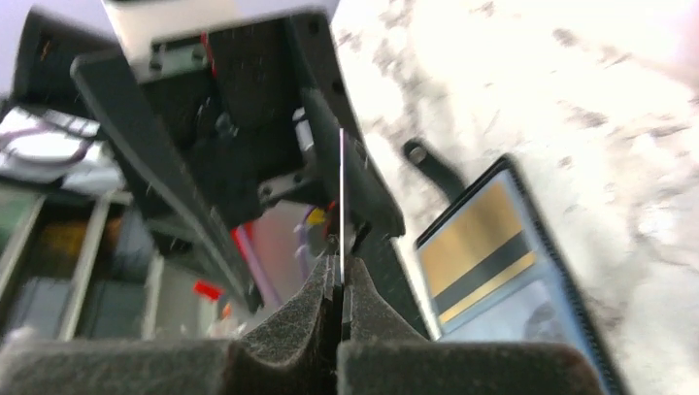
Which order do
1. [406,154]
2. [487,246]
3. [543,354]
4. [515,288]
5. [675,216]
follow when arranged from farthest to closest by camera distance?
[406,154], [487,246], [515,288], [675,216], [543,354]

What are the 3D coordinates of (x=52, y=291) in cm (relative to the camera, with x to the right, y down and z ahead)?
(-144.9, 46.1, 206.2)

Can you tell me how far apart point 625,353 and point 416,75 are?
0.848 ft

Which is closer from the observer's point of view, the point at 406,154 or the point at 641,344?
the point at 641,344

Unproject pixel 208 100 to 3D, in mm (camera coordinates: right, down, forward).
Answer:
(-70, -48, 211)

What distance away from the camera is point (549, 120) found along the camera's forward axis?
22.2cm

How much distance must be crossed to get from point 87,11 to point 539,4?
57.8 centimetres

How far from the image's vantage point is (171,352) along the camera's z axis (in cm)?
3.3

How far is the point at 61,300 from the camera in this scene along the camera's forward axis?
6.695 feet

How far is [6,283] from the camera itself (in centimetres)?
201.7

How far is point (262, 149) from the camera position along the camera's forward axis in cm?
23.1

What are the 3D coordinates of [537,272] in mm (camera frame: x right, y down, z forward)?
(93, 37, 203)

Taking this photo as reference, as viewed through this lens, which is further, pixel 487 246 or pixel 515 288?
pixel 487 246

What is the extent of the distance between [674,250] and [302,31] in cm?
18.6

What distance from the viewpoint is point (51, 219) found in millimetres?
2352

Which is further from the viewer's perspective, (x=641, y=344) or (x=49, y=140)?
(x=49, y=140)

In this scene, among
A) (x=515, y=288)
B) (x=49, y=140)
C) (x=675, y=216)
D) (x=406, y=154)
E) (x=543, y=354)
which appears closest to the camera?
(x=543, y=354)

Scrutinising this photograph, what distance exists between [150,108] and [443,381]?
0.589ft

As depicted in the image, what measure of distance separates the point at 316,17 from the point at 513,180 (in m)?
0.134

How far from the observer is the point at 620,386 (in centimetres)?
16.3

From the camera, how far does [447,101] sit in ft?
1.020

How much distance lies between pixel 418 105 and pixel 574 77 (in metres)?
0.147

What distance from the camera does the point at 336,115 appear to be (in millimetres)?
201
